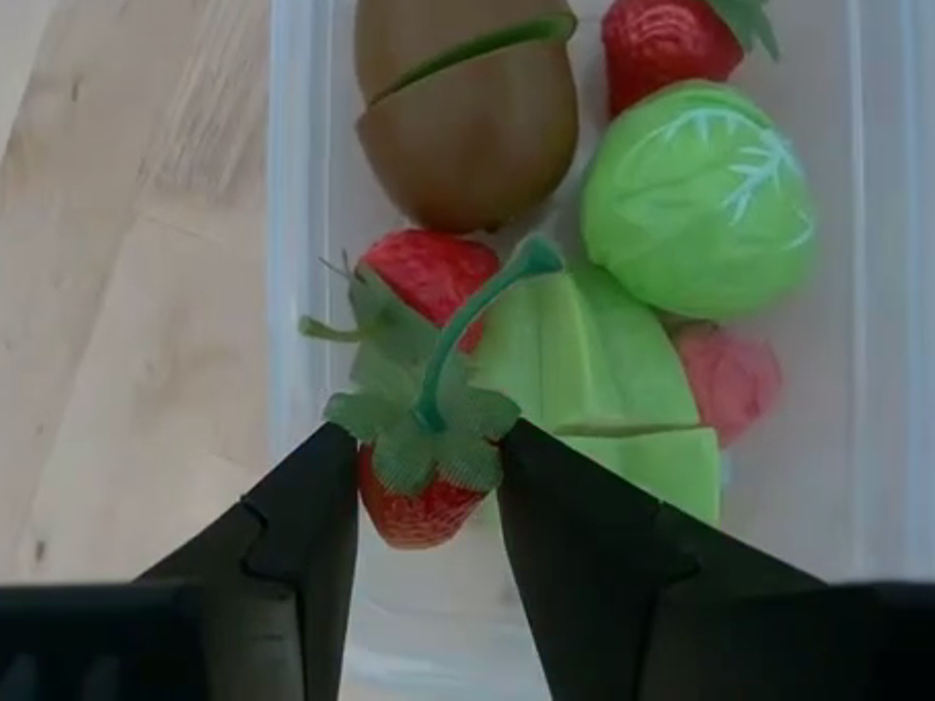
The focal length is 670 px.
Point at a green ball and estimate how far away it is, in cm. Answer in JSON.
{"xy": [699, 214], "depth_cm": 12.5}
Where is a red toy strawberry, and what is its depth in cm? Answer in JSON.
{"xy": [685, 21], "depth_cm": 14.1}
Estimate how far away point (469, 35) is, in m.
0.131
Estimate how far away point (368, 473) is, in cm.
9.8
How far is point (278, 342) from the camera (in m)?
0.186
